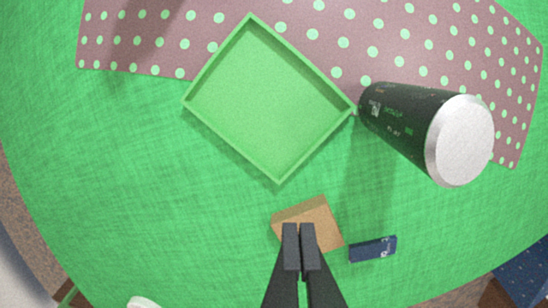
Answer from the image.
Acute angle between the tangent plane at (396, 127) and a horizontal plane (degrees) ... 90
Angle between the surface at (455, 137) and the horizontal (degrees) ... 0
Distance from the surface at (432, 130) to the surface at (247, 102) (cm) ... 16.8
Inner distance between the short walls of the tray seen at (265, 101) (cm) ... 12.3
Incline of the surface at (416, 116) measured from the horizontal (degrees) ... 90
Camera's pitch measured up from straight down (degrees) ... 19
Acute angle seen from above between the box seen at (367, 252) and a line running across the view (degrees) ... 11
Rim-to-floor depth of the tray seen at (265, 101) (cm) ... 1.2
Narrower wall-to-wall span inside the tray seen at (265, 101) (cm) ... 10.1
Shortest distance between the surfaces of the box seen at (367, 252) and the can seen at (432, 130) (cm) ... 14.1
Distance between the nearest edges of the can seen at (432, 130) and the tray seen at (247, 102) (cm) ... 0.5
